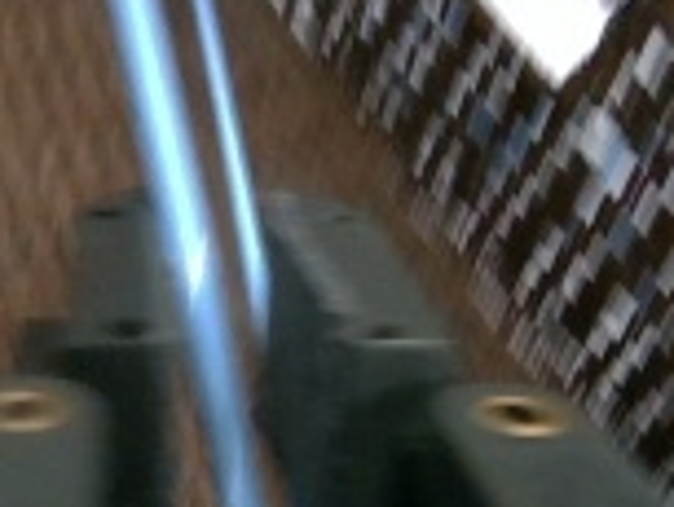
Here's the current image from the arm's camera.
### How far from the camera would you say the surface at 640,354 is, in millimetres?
278 millimetres

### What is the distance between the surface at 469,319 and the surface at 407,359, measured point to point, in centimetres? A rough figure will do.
22 centimetres

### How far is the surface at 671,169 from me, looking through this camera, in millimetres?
257 millimetres

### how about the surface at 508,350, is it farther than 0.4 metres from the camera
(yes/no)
no

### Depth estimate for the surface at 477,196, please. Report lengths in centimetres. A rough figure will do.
30 centimetres

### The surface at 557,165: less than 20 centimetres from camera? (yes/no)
no

